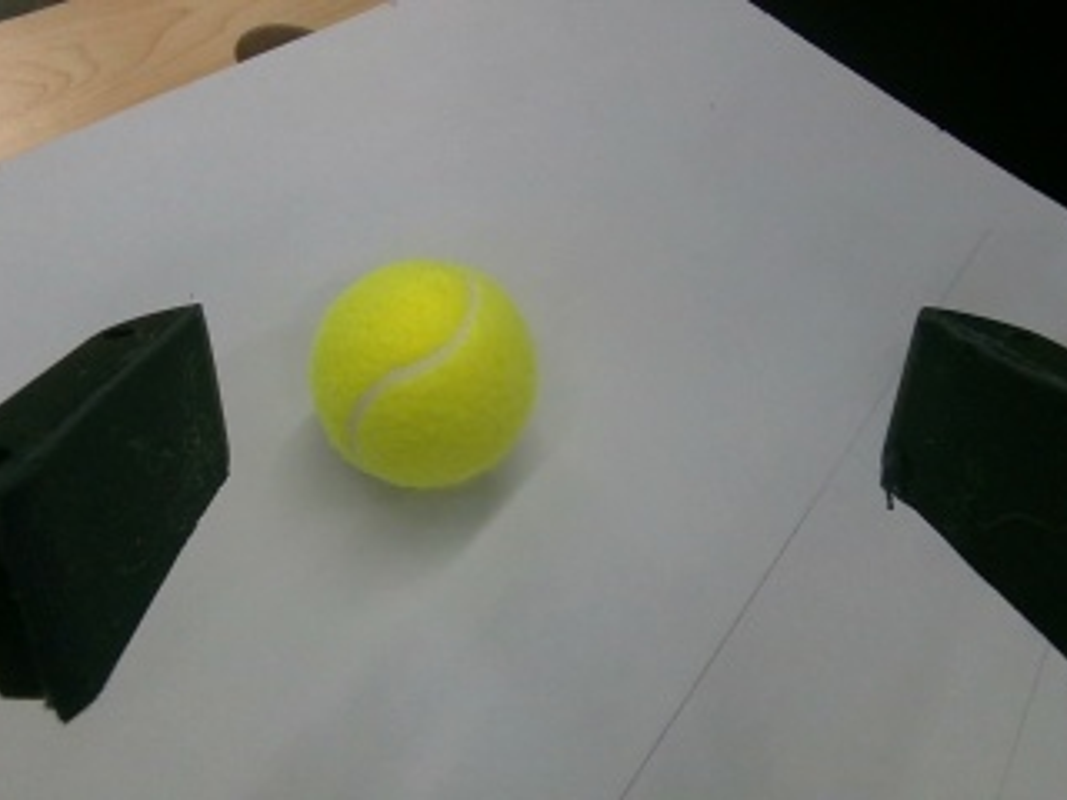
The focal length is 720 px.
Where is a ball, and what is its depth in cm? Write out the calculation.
Location: (425, 371)
Edges: (311, 375), (538, 375)
Apparent size = 538 − 311 = 227 px
Real size ≈ 6.3 cm
Distance from the camera = focal length × real size / apparent size = 720 × 6.3 / 227 = 20.0 cm
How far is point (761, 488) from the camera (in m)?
0.257
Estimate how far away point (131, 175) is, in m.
0.266
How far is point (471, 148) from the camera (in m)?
0.317
